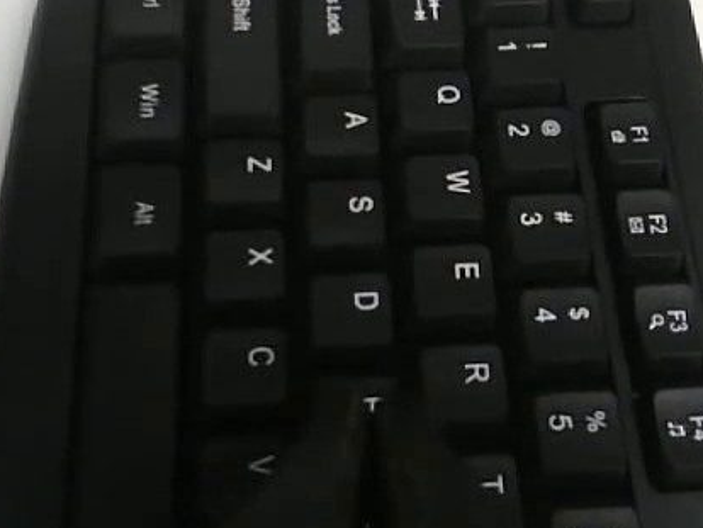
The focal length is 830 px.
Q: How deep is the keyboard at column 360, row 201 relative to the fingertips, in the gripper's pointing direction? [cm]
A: 5 cm along the approach axis.
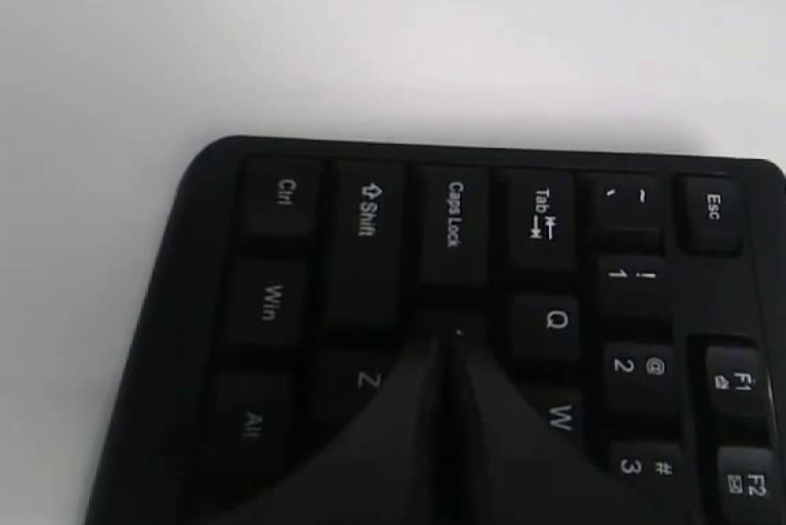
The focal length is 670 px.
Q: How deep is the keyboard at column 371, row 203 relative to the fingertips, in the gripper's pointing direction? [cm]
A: 4 cm along the approach axis.
